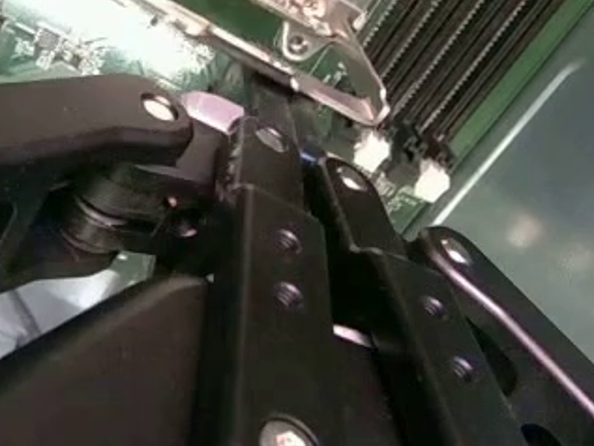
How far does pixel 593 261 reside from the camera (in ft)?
0.575

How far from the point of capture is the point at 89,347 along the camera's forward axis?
7.2cm

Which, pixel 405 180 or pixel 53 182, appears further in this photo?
pixel 405 180

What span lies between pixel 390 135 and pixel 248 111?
7.8 cm

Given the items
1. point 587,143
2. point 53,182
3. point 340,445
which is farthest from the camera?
point 587,143

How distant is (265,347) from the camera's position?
75 millimetres

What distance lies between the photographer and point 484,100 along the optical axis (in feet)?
0.708

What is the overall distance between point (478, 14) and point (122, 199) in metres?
0.130

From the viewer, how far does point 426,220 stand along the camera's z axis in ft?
0.779

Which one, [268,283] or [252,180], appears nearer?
[268,283]

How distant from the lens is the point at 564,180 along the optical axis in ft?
0.635

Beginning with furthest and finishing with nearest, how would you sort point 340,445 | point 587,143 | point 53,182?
1. point 587,143
2. point 53,182
3. point 340,445

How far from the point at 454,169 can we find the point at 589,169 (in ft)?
0.162

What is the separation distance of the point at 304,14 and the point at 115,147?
10.4cm

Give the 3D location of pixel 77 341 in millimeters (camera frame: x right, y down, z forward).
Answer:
(-21, 12, 72)

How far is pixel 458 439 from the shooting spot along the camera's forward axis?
0.079m

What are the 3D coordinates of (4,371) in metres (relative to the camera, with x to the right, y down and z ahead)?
(-0.026, 0.013, 0.066)

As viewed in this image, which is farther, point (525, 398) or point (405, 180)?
point (405, 180)

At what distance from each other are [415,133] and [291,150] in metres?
0.086

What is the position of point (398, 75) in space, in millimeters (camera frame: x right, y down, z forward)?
(28, -41, 208)

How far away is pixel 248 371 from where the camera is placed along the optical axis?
0.071m

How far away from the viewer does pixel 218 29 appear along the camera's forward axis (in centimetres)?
19.8

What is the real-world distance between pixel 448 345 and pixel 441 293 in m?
0.013
